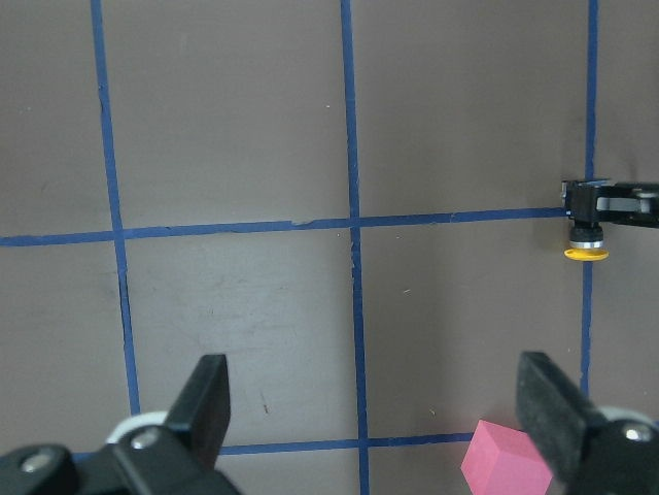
### What is the up/down distance the TCP must travel in the tool frame to align with the pink cube at pixel (x=501, y=464)?
0.224 m down

### How far to go forward till I'm level with the pink cube at pixel (x=501, y=464)?
Roughly 0.257 m

### how much to nudge the hand left or right for the pink cube at pixel (x=501, y=464)
0.137 m right

